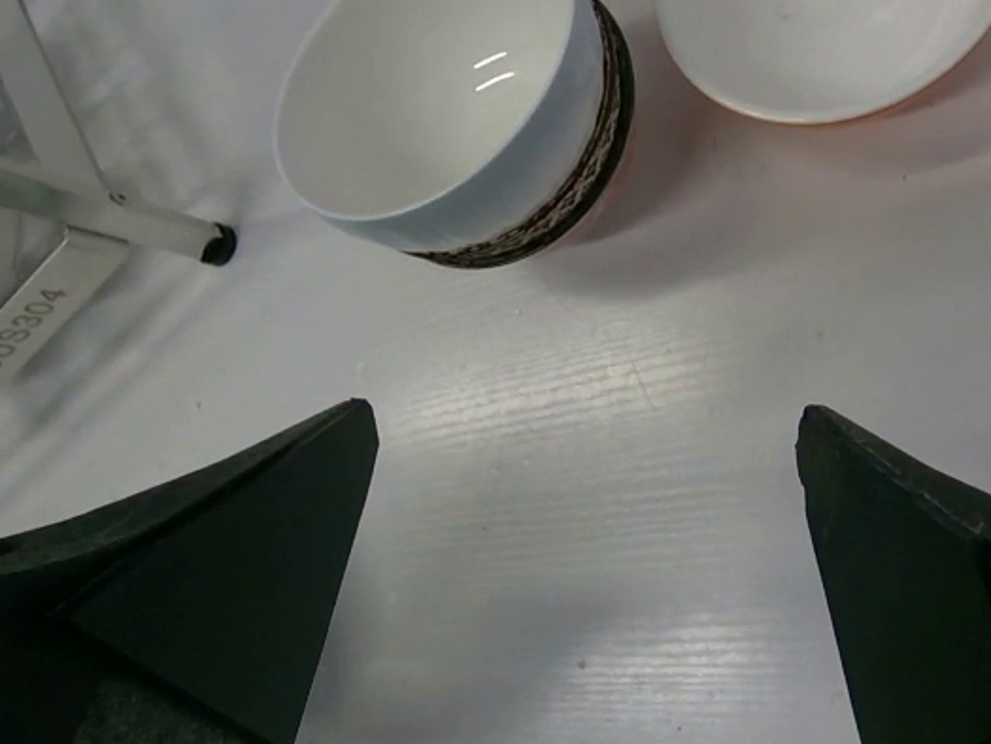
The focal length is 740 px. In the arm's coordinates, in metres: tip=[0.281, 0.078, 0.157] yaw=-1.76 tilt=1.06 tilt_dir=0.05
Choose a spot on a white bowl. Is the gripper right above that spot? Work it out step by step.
White bowl: pixel (816, 2)
Spot straight below the gripper: (749, 429)
Gap right in the picture: about 0.031 m
Gap up in the picture: about 0.170 m
Picture right, in the arm's axes = (cos(yaw), sin(yaw)) = (cos(-1.76), sin(-1.76)) = (-0.188, -0.982)
Picture up, in the arm's axes = (-sin(yaw), cos(yaw)) = (0.982, -0.188)
Move = gap right * picture right + gap up * picture up = 0.031 * (-0.188, -0.982) + 0.170 * (0.982, -0.188) = (0.161, -0.062) m
New position = tip + move = (0.281, 0.078) + (0.161, -0.062) = (0.442, 0.016) m
Length of the move = sqrt(0.161^2 + (-0.062)^2) = 0.173 m
Lined up (within 0.02 m)? 0.173 >= 0.02, so no
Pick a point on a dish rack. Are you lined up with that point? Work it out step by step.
Dish rack: pixel (67, 231)
Spot straight below the gripper: (749, 429)
Gap right in the picture: about -0.292 m
Gap up in the picture: about 0.087 m
Picture right, in the arm's axes = (cos(yaw), sin(yaw)) = (cos(-1.76), sin(-1.76)) = (-0.188, -0.982)
Picture up, in the arm's axes = (-sin(yaw), cos(yaw)) = (0.982, -0.188)
Move = gap right * picture right + gap up * picture up = -0.292 * (-0.188, -0.982) + 0.087 * (0.982, -0.188) = (0.140, 0.270) m
New position = tip + move = (0.281, 0.078) + (0.140, 0.270) = (0.421, 0.348) m
Length of the move = sqrt(0.140^2 + 0.270^2) = 0.304 m
Lined up (within 0.02 m)? 0.304 >= 0.02, so no
